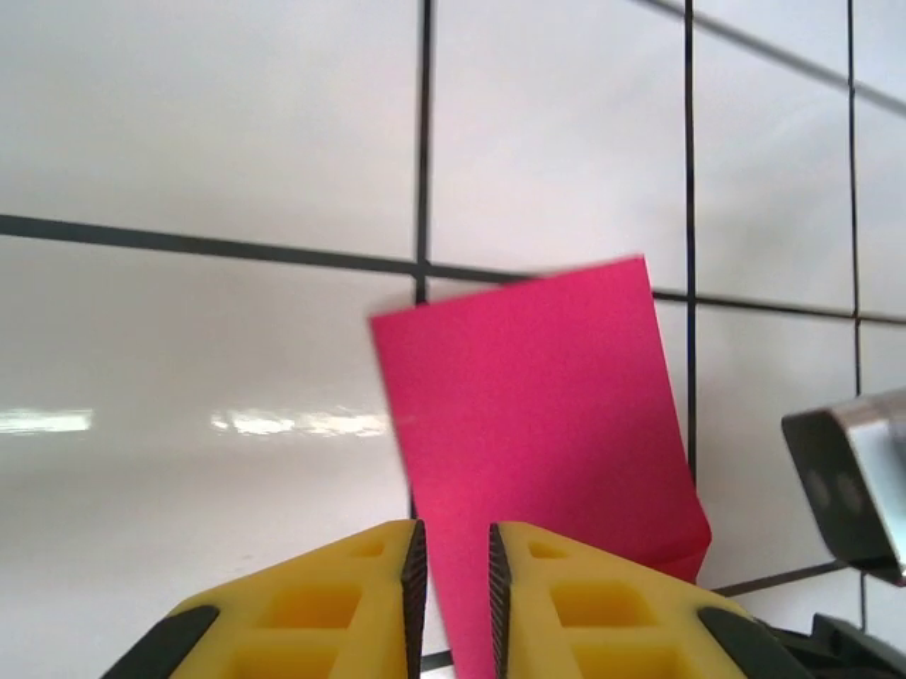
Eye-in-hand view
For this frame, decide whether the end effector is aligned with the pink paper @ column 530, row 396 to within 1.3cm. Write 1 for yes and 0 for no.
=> 0
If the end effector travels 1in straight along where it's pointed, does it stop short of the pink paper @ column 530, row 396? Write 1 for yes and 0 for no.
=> 1
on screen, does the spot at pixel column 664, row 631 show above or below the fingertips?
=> below
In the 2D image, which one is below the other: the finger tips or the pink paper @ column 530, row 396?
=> the finger tips
